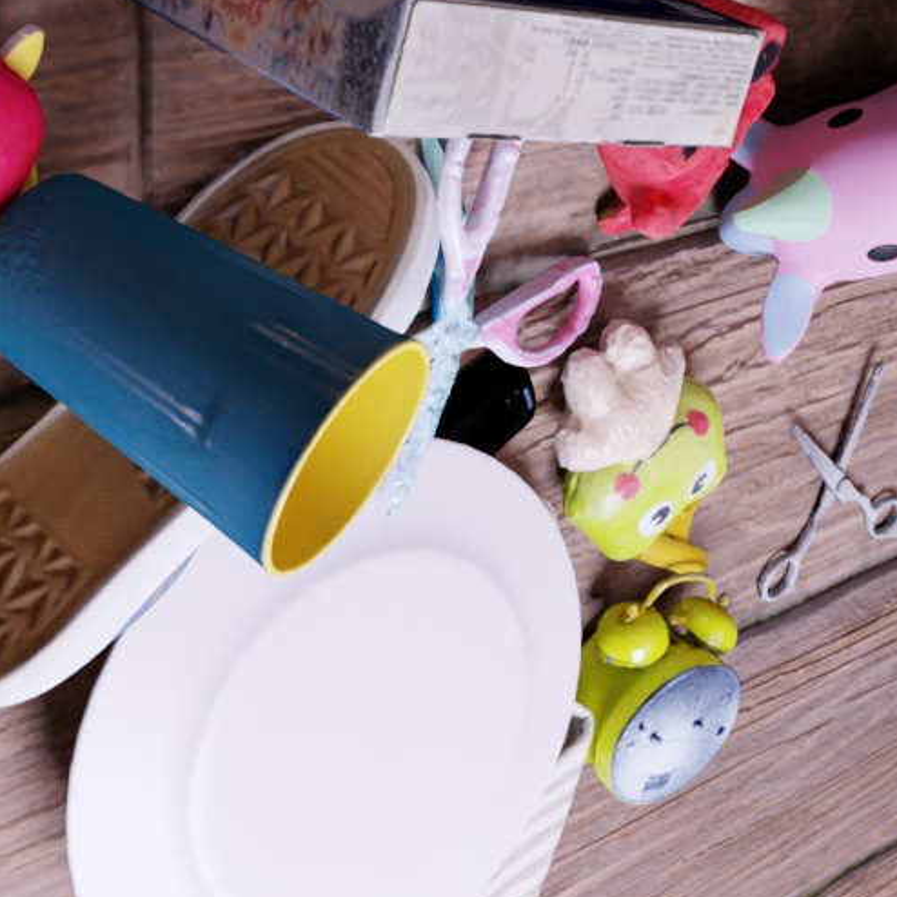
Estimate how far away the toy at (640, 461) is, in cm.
73.8
